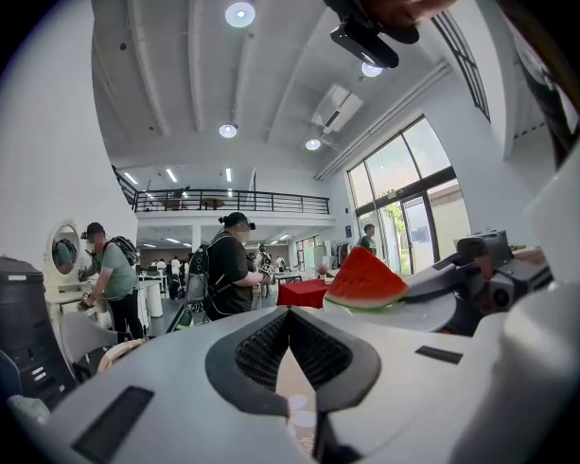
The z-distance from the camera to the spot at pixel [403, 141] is 328 centimeters.
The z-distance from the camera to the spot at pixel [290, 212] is 510 centimeters.
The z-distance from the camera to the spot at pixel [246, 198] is 512 centimeters.
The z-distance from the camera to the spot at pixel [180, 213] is 386 centimeters.
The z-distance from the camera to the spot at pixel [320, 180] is 634 centimeters.
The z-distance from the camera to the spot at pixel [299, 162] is 599 centimeters.
